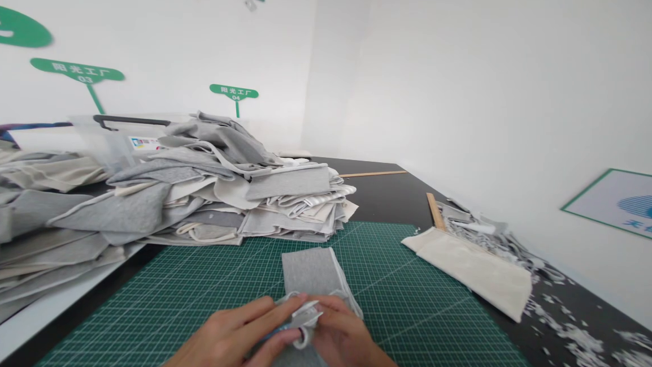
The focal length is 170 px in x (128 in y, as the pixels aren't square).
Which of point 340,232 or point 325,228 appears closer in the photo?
point 325,228

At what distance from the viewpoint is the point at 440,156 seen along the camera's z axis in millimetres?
1198

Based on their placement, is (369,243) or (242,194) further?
(369,243)

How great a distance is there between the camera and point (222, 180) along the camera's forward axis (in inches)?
15.17

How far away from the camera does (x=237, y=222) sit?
0.422 m

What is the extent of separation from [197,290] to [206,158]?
324mm

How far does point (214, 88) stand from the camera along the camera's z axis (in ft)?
3.863

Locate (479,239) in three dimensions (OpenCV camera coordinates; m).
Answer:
(0.429, 0.206, 0.505)

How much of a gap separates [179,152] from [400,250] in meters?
0.581

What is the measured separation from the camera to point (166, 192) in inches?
13.80

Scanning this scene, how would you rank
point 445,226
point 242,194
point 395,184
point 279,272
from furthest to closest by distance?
point 395,184 → point 445,226 → point 242,194 → point 279,272

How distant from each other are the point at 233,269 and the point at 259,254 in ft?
0.178

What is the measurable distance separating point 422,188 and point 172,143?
97.1cm

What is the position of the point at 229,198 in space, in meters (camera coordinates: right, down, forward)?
(-0.214, 0.044, 0.388)

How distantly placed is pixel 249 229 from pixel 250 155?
25.3 centimetres

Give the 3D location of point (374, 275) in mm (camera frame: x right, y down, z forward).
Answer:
(100, 245, 372)

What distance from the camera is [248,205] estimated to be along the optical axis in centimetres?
39.5

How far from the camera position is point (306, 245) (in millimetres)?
424

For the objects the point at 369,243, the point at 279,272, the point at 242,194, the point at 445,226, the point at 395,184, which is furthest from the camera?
the point at 395,184

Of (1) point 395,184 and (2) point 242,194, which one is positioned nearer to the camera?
(2) point 242,194

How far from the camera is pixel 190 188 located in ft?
1.181

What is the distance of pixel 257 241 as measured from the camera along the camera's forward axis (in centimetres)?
41.8

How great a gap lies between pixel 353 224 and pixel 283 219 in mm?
220
